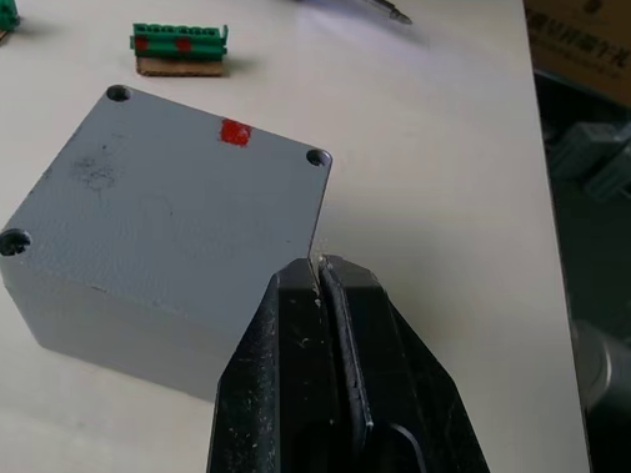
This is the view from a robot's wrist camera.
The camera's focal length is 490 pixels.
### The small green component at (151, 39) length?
1.9 in

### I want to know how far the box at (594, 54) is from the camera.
51.3 in

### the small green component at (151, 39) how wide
0.6 in

